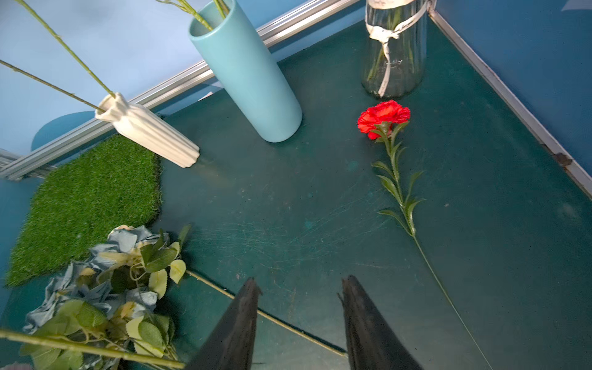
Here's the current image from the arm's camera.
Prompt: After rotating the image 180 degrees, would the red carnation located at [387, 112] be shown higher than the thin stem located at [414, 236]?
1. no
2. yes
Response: 1

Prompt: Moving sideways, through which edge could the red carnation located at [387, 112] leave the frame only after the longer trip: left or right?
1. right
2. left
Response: 2

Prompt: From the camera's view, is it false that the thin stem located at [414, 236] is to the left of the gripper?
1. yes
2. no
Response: 1

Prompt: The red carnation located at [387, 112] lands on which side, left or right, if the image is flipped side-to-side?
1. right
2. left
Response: 2

